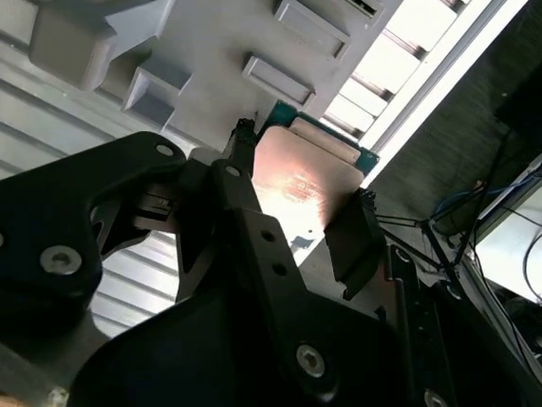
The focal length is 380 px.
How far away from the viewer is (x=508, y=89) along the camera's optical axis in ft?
3.729

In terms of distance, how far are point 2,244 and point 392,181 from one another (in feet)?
4.486

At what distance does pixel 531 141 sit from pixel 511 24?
333mm

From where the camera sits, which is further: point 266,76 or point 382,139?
point 382,139

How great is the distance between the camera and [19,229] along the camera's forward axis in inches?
2.53

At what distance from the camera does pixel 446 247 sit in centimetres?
142.7

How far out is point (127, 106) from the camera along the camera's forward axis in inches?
10.78

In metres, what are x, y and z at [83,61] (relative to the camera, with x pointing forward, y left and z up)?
(0.159, 0.080, 0.061)

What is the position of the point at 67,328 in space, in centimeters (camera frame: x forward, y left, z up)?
(6.2, 3.4, -2.1)

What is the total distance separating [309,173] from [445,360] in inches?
3.12

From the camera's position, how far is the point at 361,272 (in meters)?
0.128

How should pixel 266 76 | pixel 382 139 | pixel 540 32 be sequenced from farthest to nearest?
pixel 540 32 → pixel 382 139 → pixel 266 76

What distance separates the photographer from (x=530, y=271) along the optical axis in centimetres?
136.6

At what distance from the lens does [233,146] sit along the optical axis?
127 mm

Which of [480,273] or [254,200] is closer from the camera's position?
[254,200]

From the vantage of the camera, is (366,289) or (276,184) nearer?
(366,289)

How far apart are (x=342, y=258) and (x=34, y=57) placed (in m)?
0.153

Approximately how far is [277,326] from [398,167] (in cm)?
132.7

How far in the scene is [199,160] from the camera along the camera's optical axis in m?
0.117

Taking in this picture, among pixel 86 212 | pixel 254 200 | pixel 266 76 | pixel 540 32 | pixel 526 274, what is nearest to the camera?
pixel 86 212

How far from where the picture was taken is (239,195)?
98 millimetres

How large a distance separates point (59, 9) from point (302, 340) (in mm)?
161

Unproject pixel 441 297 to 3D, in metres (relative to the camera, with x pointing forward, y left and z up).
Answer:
(0.106, -0.048, -0.026)
